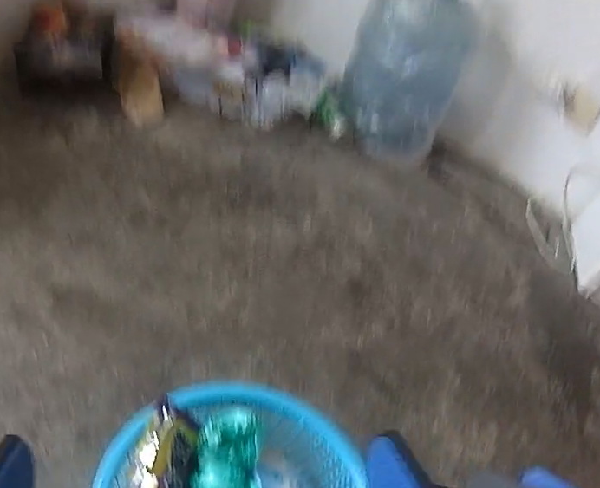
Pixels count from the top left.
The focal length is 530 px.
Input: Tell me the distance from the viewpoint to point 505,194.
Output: 1.37 m
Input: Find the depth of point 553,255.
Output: 1.28 m
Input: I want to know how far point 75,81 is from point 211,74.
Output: 0.29 m
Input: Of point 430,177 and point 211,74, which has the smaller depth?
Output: point 211,74
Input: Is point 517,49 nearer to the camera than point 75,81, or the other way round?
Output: point 75,81
